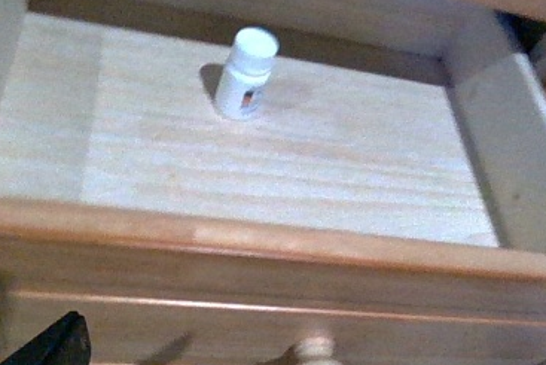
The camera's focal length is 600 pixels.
[request] remaining gripper advance to the medicine bottle at (244, 72)?
[reply] Still 291mm.
[request] Side offset from my fingertips to the medicine bottle at (244, 72)?
[reply] Something like 24mm to the left.
